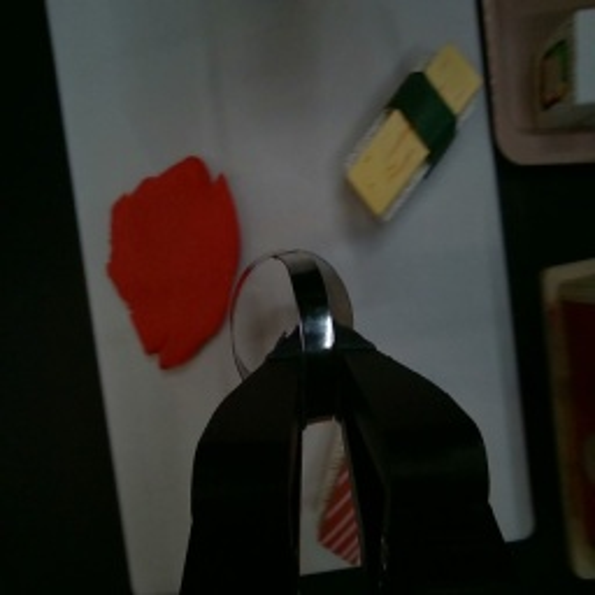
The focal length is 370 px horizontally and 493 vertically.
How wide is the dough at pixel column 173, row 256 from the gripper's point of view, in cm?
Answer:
My estimate is 9 centimeters.
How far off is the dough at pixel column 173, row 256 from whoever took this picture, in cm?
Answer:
Approximately 24 centimeters.
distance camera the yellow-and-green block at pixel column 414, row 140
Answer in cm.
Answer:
About 20 centimeters from the camera.
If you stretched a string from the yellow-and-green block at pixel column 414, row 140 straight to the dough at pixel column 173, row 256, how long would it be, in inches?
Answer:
That's roughly 6 inches.
